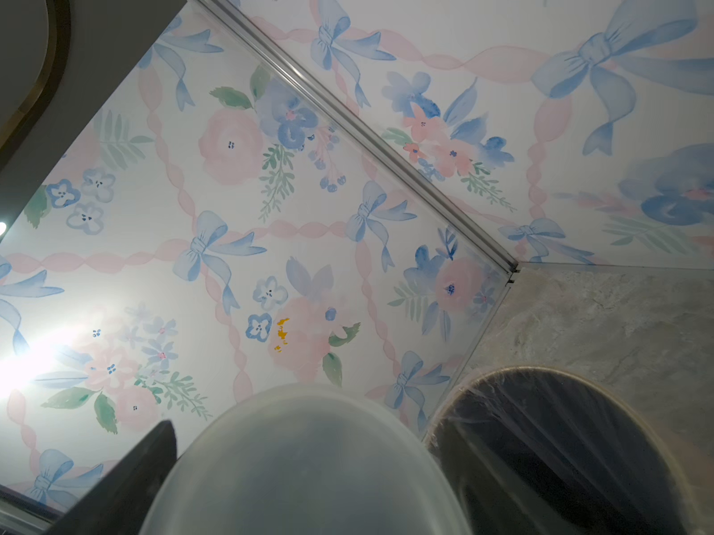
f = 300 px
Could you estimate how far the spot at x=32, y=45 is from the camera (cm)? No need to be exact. 129
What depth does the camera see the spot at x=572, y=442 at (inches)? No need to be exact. 14
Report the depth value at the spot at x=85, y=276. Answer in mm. 502
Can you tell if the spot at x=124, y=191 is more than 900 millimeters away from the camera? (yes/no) no
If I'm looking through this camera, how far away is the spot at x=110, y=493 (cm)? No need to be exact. 6
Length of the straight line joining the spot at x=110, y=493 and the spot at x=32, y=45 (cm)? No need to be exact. 228
